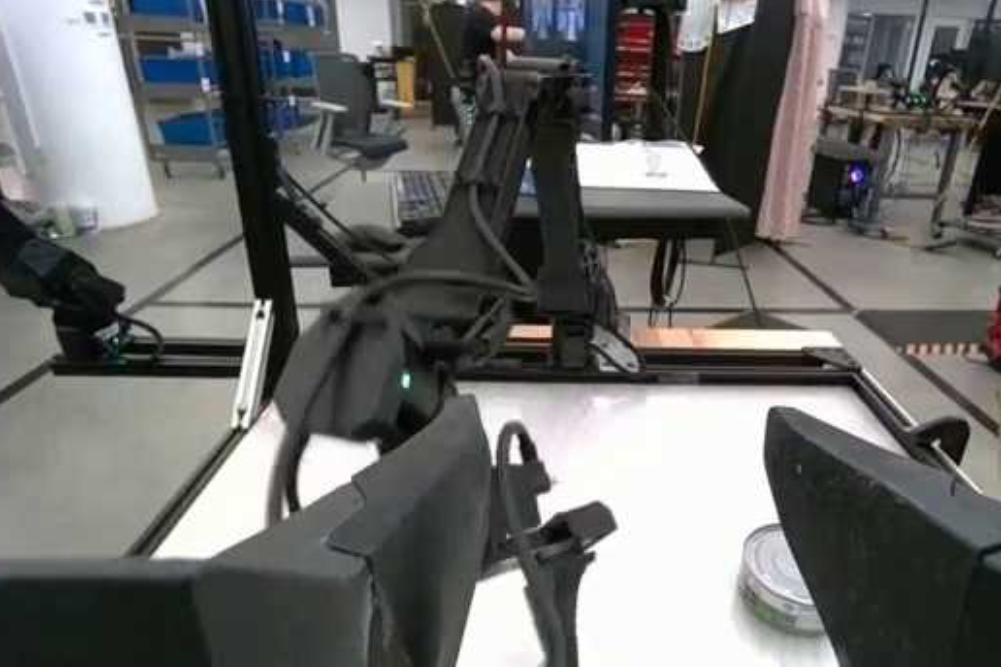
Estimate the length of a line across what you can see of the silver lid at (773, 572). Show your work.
Actual size ≈ 5.9 cm
Endpoints: (756, 531), (784, 597)
Apparent size = √((784 − 756)² + (597 − 531)²) = 72 px
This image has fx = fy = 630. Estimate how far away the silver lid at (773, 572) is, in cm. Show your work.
Depth = focal length × actual size / apparent size = 630 × 5.9 / 72 = 51.6 cm
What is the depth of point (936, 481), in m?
0.075
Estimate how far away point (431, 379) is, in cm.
35.0
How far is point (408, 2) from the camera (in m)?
4.755
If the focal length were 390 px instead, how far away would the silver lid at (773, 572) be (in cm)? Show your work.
Depth = focal length × actual size / apparent size = 390 × 5.9 / 72 = 32.0 cm
